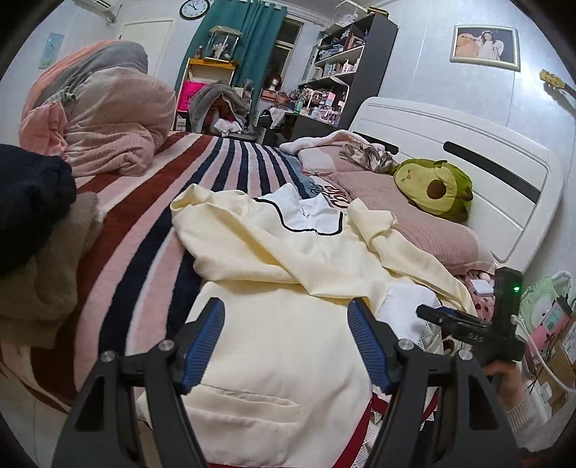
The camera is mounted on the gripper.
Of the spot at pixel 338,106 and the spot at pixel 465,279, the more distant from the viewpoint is the spot at pixel 338,106.
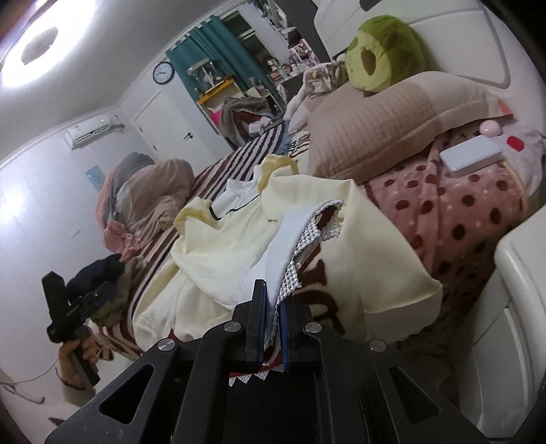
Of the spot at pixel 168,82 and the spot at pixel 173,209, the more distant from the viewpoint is the spot at pixel 168,82.
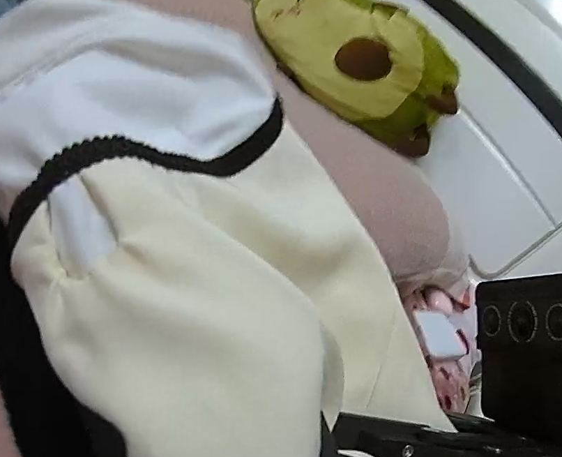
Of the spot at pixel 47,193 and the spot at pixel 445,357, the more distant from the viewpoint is the spot at pixel 445,357.
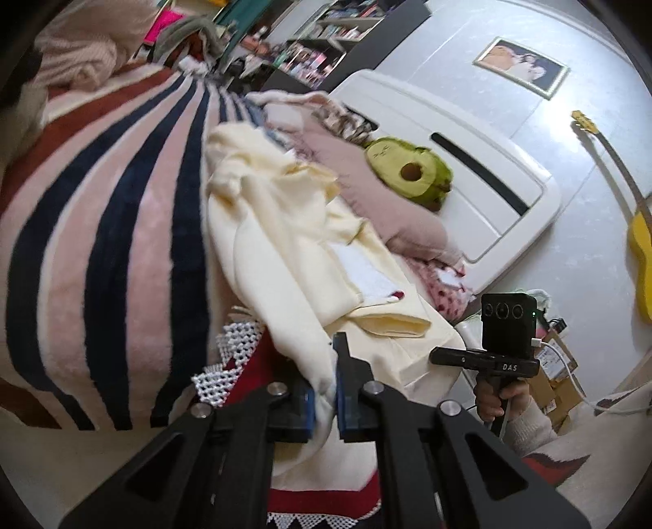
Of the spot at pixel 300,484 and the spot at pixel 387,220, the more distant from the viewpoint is the spot at pixel 387,220.
